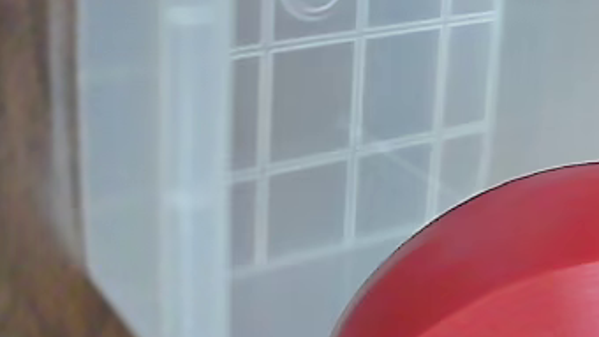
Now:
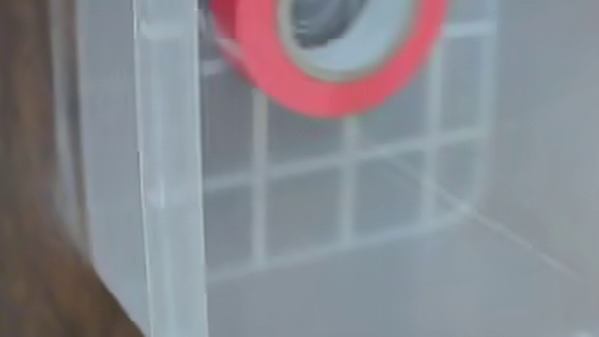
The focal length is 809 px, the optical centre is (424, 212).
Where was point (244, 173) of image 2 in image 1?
[247, 170]
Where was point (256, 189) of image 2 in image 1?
[259, 187]
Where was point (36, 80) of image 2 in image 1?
[25, 70]
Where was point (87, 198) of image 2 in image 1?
[75, 200]
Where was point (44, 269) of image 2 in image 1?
[28, 275]
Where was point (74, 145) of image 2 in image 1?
[64, 142]
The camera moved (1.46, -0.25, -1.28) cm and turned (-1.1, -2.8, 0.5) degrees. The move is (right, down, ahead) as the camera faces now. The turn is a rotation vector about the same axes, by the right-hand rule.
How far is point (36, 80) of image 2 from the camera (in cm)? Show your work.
In image 1: (25, 70)
Lens distortion: too large to triangulate
Depth ≈ 20.9 cm
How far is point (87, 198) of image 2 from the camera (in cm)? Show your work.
In image 1: (75, 200)
Lens distortion: too large to triangulate
Depth ≈ 23.1 cm
